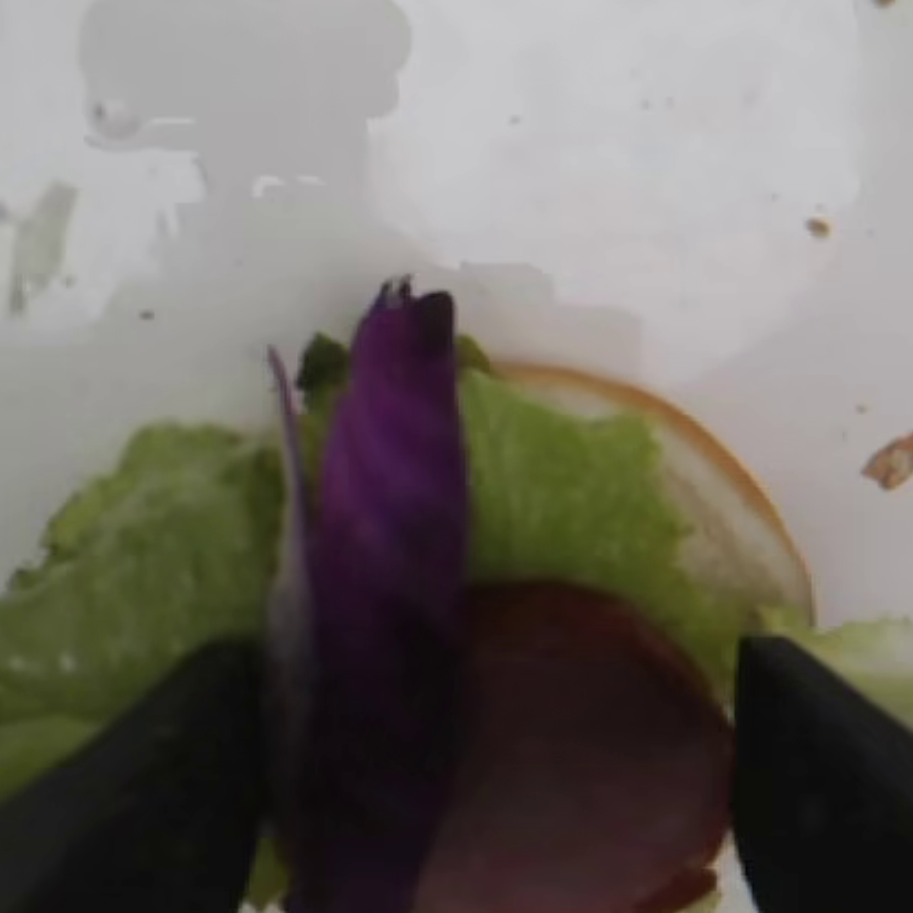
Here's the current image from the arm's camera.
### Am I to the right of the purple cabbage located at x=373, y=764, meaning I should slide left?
yes

